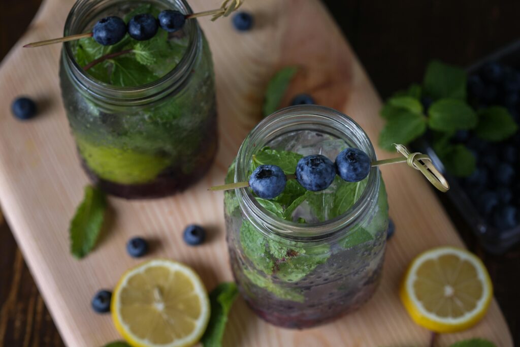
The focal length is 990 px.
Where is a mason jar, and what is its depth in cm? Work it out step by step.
Position in the image: (304, 241)
Opposite edges: (305, 105), (305, 327)
Size in pixels = 327 − 105 = 222 px
Real size ≈ 11.7 cm
Distance from the camera = focal length × real size / size in pixels = 990 × 11.7 / 222 = 52.2 cm
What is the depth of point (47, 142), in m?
0.645
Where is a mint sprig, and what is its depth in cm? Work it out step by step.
Position in the image: (87, 222)
Opposite edges: (77, 257), (97, 188)
Size in pixels = √((97 − 77)² + (257 − 188)²) = 72 px
Real size ≈ 4.6 cm
Distance from the camera = focal length × real size / size in pixels = 990 × 4.6 / 72 = 63.2 cm
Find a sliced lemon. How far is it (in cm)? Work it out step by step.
Position in the image: (447, 289)
Opposite edges: (399, 291), (492, 288)
Size in pixels = √((492 − 399)² + (291 − 288)²) = 93 px
Real size ≈ 5.7 cm
Distance from the camera = focal length × real size / size in pixels = 990 × 5.7 / 93 = 60.7 cm
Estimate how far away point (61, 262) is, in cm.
61.9
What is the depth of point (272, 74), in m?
0.665
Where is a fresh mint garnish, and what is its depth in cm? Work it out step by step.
Position in the image: (442, 117)
Opposite edges: (383, 105), (515, 131)
Size in pixels = √((515 − 383)² + (131 − 105)²) = 135 px
Real size ≈ 9.4 cm
Distance from the camera = focal length × real size / size in pixels = 990 × 9.4 / 135 = 68.9 cm
